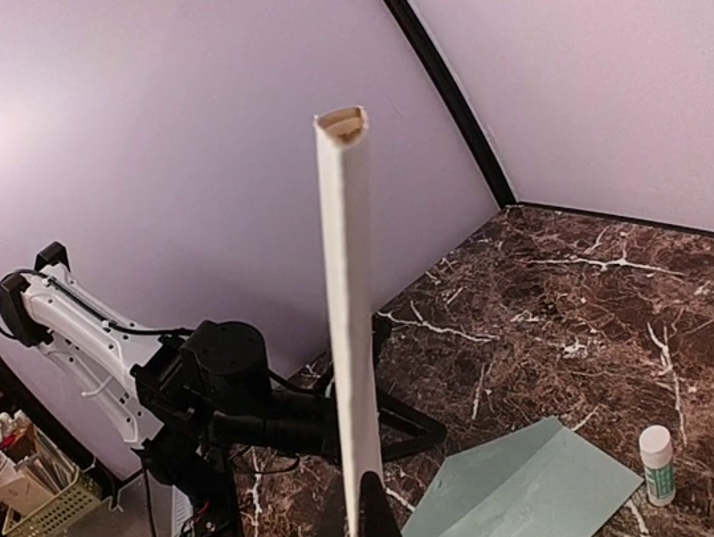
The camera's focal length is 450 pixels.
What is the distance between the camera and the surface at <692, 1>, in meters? ~0.331 m
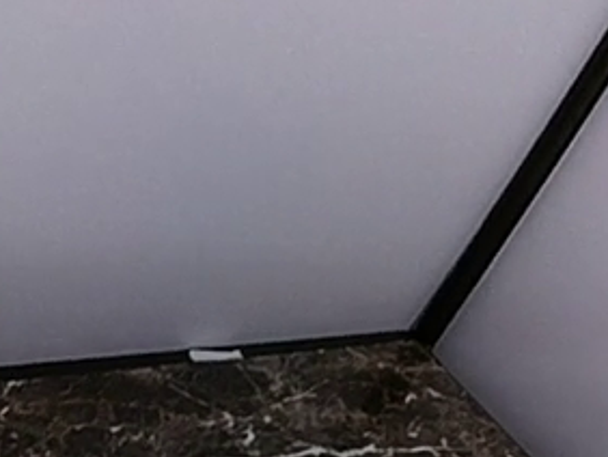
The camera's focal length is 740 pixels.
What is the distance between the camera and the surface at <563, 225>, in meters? ~0.915 m
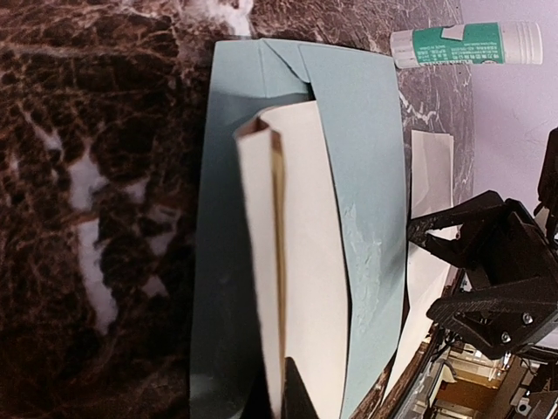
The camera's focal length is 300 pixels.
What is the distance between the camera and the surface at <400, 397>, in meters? ~0.313 m
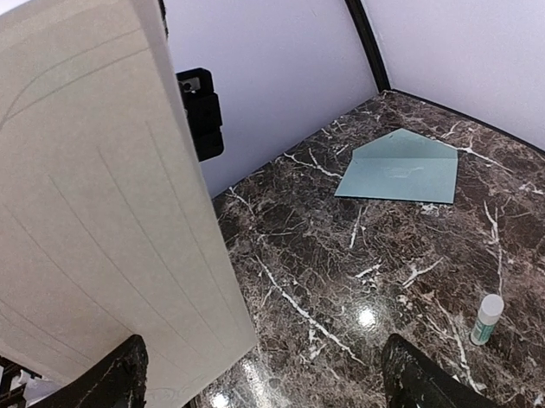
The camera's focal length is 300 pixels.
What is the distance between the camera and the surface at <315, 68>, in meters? ~0.708 m
